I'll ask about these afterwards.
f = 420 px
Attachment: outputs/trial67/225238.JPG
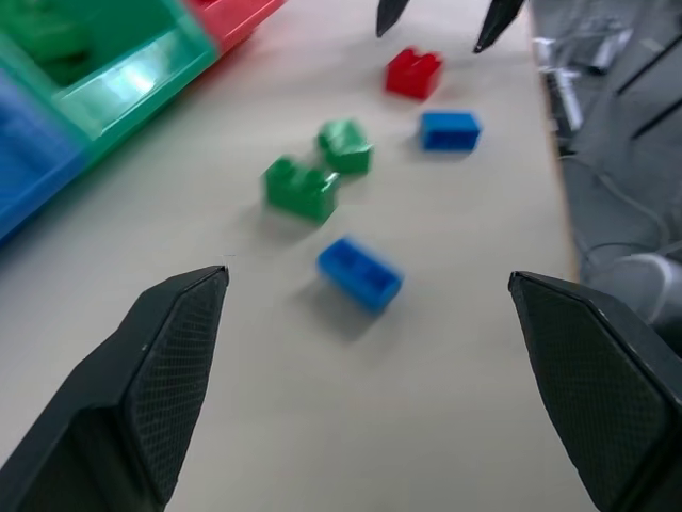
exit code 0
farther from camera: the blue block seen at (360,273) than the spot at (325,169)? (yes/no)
no

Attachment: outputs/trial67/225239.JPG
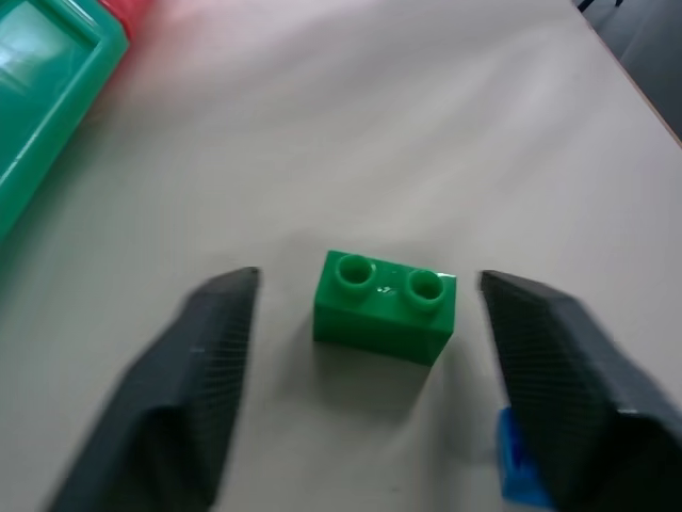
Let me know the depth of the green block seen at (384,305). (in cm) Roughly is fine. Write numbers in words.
ten centimetres

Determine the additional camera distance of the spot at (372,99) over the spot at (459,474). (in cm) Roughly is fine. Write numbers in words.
eight centimetres

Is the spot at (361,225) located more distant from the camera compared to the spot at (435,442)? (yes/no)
yes

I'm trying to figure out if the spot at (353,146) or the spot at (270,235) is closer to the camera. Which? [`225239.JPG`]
the spot at (270,235)

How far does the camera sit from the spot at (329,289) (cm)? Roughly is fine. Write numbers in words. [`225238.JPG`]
eighteen centimetres

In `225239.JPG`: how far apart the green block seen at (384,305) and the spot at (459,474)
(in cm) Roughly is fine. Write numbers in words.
four centimetres

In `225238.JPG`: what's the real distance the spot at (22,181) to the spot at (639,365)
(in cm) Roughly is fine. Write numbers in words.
twenty centimetres

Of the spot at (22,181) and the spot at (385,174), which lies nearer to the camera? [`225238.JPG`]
the spot at (22,181)

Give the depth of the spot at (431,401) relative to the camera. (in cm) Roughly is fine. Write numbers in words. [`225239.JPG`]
ten centimetres

